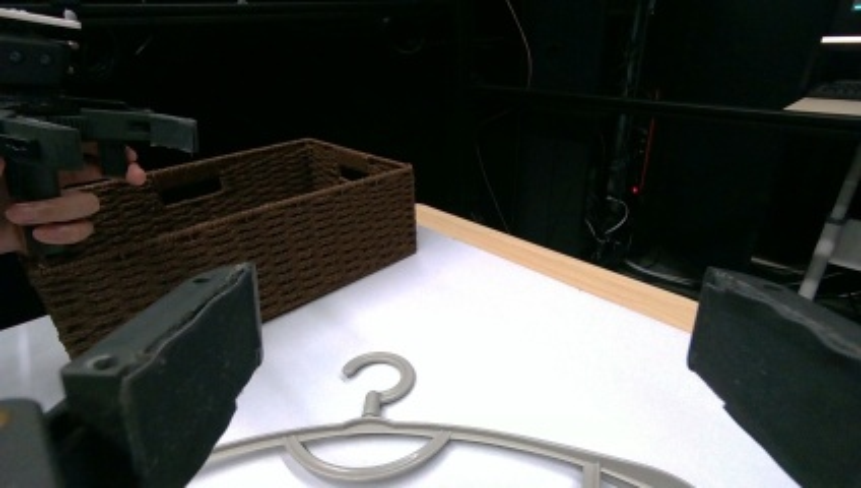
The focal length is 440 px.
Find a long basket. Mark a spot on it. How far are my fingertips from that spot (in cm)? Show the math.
Where the fingertips would meet: pixel (464, 269), depth ≈ 11.2 cm
Long basket: pixel (254, 218), depth ≈ 42.8 cm
Ahead = object depth − fingertip depth = 42.8 − 11.2 = 31.6 cm
Right of the fingertips ≈ -17.8 cm
Down from the fingertips ≈ -3.1 cm
Straight-line distance = √(ahead² + right² + down²) = √(31.6² + (-17.8)² + (-3.1)²) = 36.4 cm
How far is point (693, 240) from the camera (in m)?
1.521
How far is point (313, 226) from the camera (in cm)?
47.6
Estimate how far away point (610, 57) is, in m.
1.510
